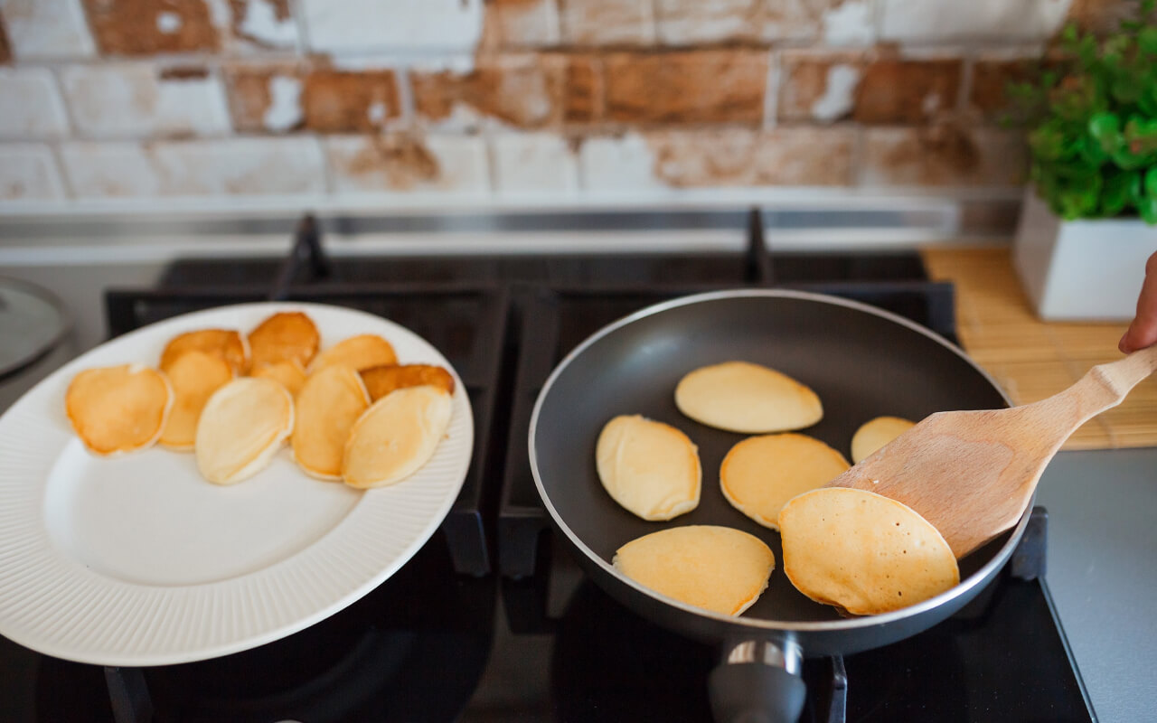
How long is the mini pancake at <863, 552> in reality (inches)? Reply in plain English.
Approximately 3.9 inches.

I need the length of the stack of pancakes. Measure in inches. Reply in plain English.
Around 9.7 inches long.

Pick the nearer of the mini pancake at <863, 552> and the stack of pancakes. Reply in plain English.
The mini pancake is the nearer one.

